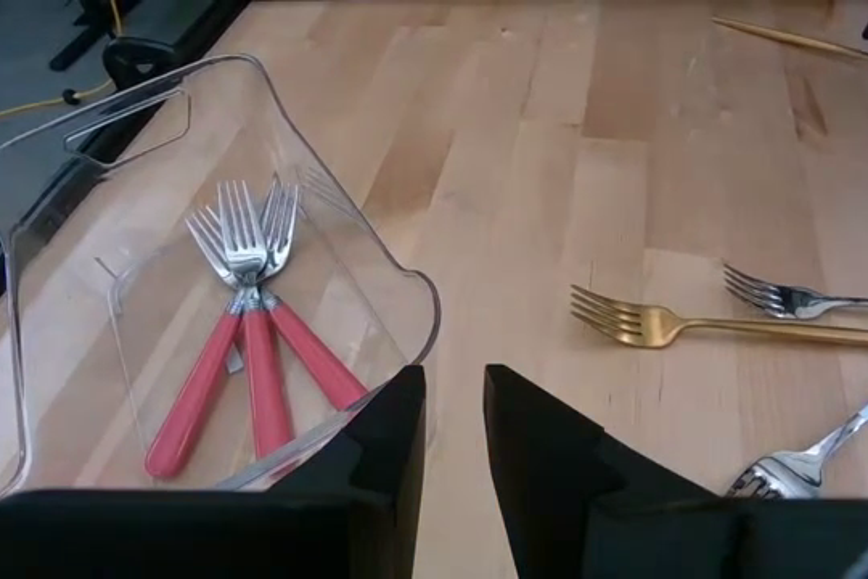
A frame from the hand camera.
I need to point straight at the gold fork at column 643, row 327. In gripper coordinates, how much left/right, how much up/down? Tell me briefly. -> It's 12.0cm right and 5.7cm down in the gripper's frame.
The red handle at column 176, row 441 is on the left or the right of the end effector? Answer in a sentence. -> The red handle at column 176, row 441 lies to the gripper's left.
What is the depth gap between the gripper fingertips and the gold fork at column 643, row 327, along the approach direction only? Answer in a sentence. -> Ignoring sideways offset, the gold fork at column 643, row 327 is ahead of the fingertips along the approach axis by 16.3cm.
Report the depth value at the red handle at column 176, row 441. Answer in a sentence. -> The red handle at column 176, row 441 has a depth from the camera of 27.6cm.
